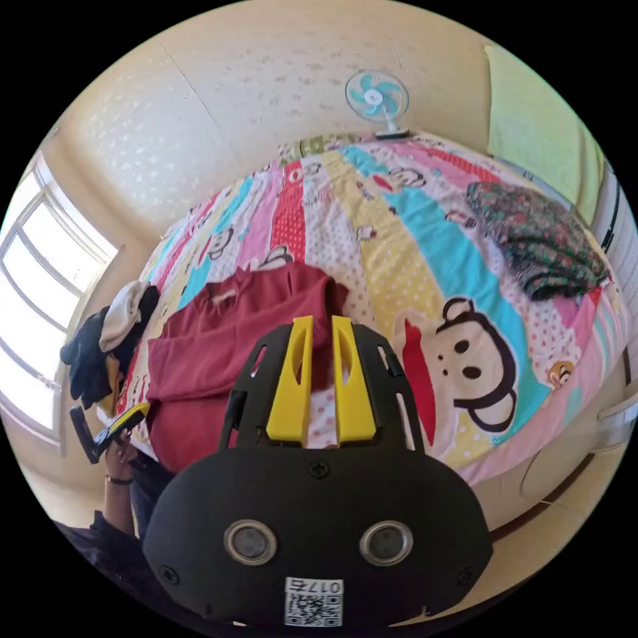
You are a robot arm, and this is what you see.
Input: How far is the point at (446,396) located from the point at (324,438) in centimetres?
Output: 17.5 cm
Input: How far is the point at (341,252) located from the point at (352,163) in centimetres?
Output: 70.1 cm
Input: How far is the point at (272,302) located from the point at (282,405) in centimetres?
Output: 34.4 cm
Input: Can you tell if the point at (460,417) is more than 9.4 cm away from the camera? Return a boolean.
Output: true
Input: Give me the depth of the point at (341,252). In centimetres, please.
Output: 40.6 cm
Input: Which is farther out, the point at (352,163) or the point at (282,405)?
Output: the point at (352,163)
Input: Which is closer to the camera if you compare the point at (272,302) and the point at (446,396)?
Output: the point at (446,396)
Input: camera to the point at (324,438) distance pls
In centimetres, please.
Output: 22.5 cm
